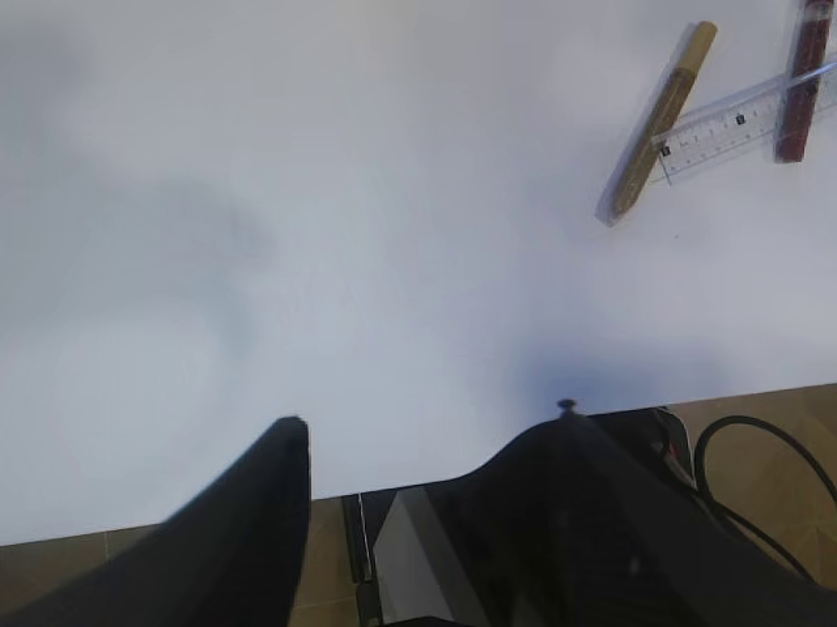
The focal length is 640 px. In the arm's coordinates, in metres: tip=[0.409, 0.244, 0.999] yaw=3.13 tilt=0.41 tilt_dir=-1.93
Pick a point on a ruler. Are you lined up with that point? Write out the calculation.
Ruler: at (710, 136)
Where the gripper would land: (360, 357)
Offset right in the picture ≈ 0.206 m
Offset up in the picture ≈ 0.130 m
Picture right, in the arm's axes = (cos(yaw), sin(yaw)) = (cos(3.13), sin(3.13)) = (-1.000, 0.012)
Picture up, in the arm's axes = (-sin(yaw), cos(yaw)) = (-0.012, -1.000)
Move = offset right × picture right + offset up × picture up = 0.206 × (-1.000, 0.012) + 0.130 × (-0.012, -1.000) = (-0.208, -0.128) m
Target = tip + move = (0.409, 0.244) + (-0.208, -0.128) = (0.201, 0.116) m
Length of the move = √((-0.208)² + (-0.128)²) = 0.244 m
Lined up (within 0.02 m)? 0.244 ≥ 0.02, so no
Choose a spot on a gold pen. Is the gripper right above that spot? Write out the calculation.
Gold pen: at (682, 81)
Where the gripper would land: (360, 357)
Offset right in the picture ≈ 0.181 m
Offset up in the picture ≈ 0.158 m
Picture right, in the arm's axes = (cos(yaw), sin(yaw)) = (cos(3.13), sin(3.13)) = (-1.000, 0.012)
Picture up, in the arm's axes = (-sin(yaw), cos(yaw)) = (-0.012, -1.000)
Move = offset right × picture right + offset up × picture up = 0.181 × (-1.000, 0.012) + 0.158 × (-0.012, -1.000) = (-0.183, -0.156) m
Target = tip + move = (0.409, 0.244) + (-0.183, -0.156) = (0.226, 0.088) m
Length of the move = √((-0.183)² + (-0.156)²) = 0.240 m
Lined up (within 0.02 m)? 0.240 ≥ 0.02, so no
